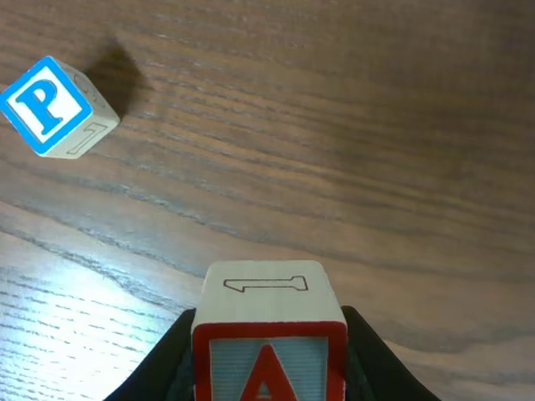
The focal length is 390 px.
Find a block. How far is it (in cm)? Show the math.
Location: (54, 106)
Endpoints: (26, 73), (88, 148)
Span in the image = √((88 − 26)² + (148 − 73)²) = 97 px
True span ≈ 3.9 cm
Distance = focal length × true span / span in the image = 390 × 3.9 / 97 = 15.7 cm
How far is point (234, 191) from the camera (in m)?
0.183
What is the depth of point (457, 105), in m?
0.179
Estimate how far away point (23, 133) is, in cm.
15.3
